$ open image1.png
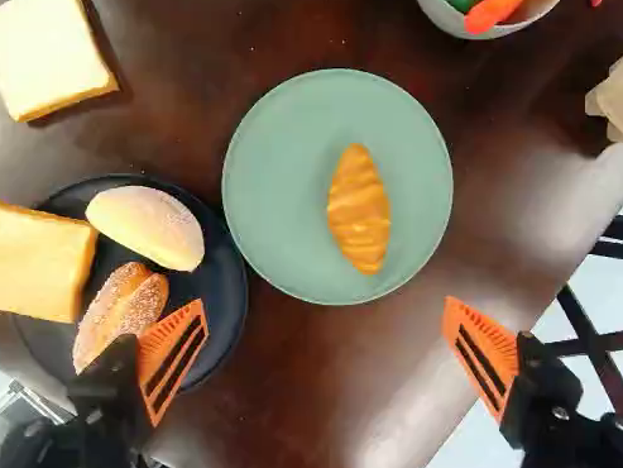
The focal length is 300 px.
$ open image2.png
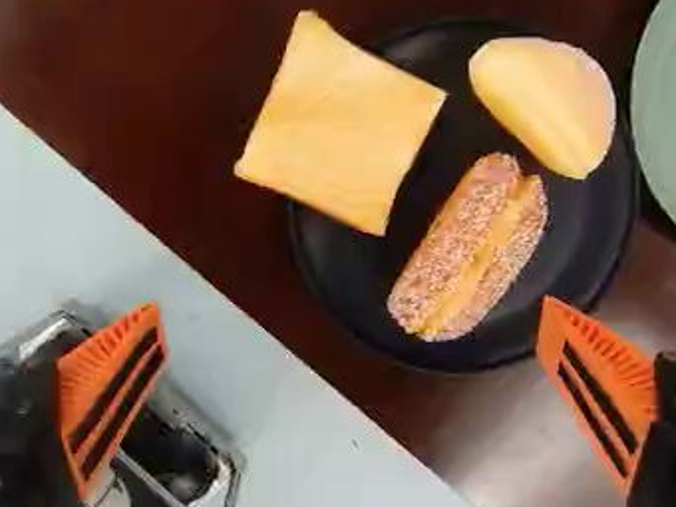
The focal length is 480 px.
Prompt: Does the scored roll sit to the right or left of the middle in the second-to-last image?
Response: Left

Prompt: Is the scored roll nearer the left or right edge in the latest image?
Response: Right

